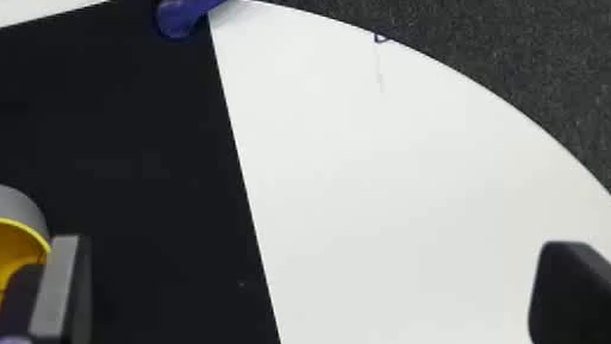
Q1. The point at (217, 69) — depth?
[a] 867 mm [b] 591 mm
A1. [b] 591 mm

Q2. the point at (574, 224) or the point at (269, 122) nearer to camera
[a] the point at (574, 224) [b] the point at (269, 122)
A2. [b] the point at (269, 122)

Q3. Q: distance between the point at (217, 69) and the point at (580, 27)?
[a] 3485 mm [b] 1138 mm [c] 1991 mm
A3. [b] 1138 mm

